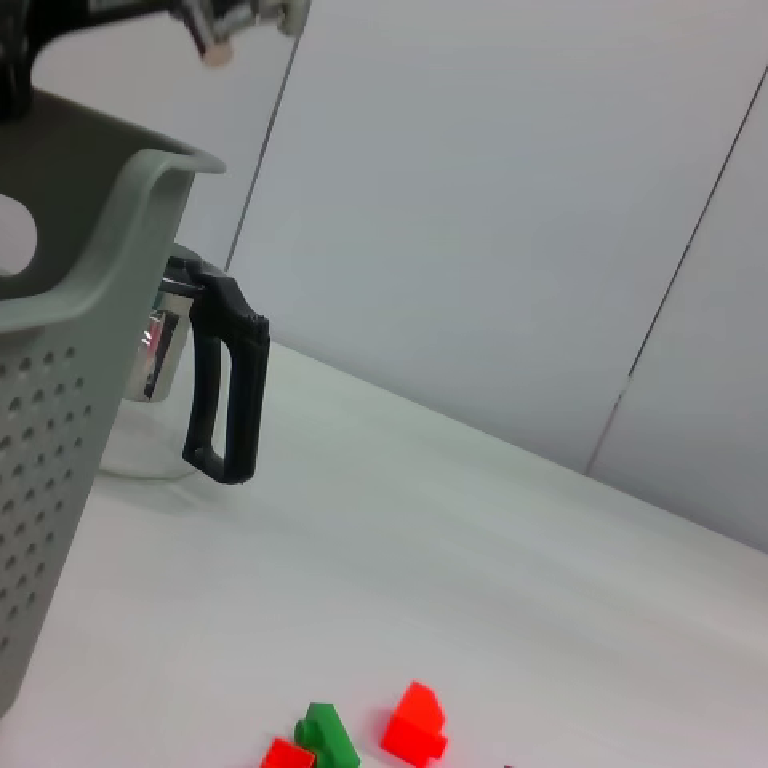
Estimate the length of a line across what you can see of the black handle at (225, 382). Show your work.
True span ≈ 10.9 cm
Edges: (225, 484), (227, 276)
Span in the image = √((227 − 225)² + (484 − 276)²) = 208 px
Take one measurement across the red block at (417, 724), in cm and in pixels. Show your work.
True span ≈ 2.2 cm
Edges: (395, 712), (447, 741)
Span in the image = √((447 − 395)² + (741 − 712)²) = 60 px
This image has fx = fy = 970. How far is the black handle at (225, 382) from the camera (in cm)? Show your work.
Depth = focal length × true span ÷ span in the image = 970 × 10.9 ÷ 208 = 50.8 cm
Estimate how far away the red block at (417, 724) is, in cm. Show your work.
Depth = focal length × true span ÷ span in the image = 970 × 2.2 ÷ 60 = 35.6 cm
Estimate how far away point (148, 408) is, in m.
0.620
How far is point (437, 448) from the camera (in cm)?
77.0
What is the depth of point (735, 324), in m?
0.813
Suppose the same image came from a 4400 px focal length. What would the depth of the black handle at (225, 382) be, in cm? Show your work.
Depth = focal length × true span ÷ span in the image = 4400 × 10.9 ÷ 208 = 230.6 cm
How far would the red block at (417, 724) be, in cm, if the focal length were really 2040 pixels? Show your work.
Depth = focal length × true span ÷ span in the image = 2040 × 2.2 ÷ 60 = 74.8 cm
